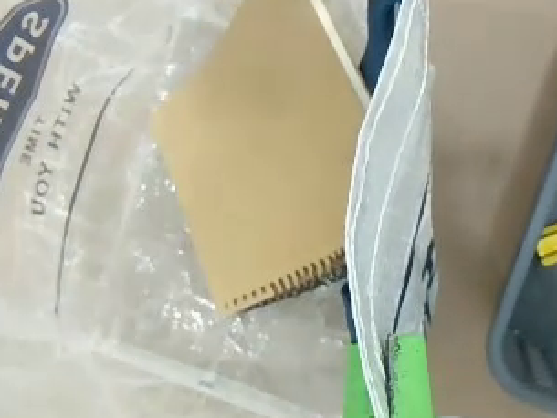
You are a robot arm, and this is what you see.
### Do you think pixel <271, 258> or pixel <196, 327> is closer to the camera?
pixel <271, 258>

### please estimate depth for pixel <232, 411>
0.365 meters

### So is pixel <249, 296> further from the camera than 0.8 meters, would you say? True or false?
false

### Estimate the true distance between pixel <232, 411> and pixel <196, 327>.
0.052 meters

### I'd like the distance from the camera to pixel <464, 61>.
0.400 meters

